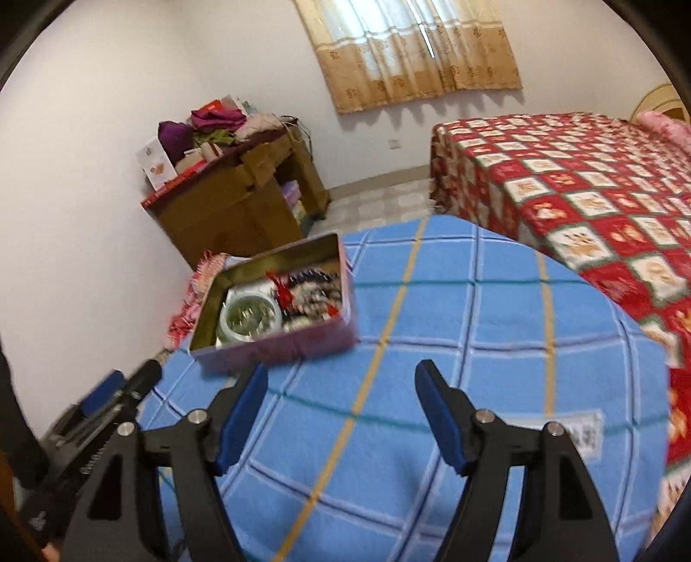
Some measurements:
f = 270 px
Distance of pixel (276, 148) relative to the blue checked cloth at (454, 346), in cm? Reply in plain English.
approx 156.1 cm
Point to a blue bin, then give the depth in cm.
I don't see the blue bin anywhere in the frame.
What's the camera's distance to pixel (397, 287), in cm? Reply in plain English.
Maybe 29.4 cm.
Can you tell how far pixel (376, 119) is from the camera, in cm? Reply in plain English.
About 169.4 cm.
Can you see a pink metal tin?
yes
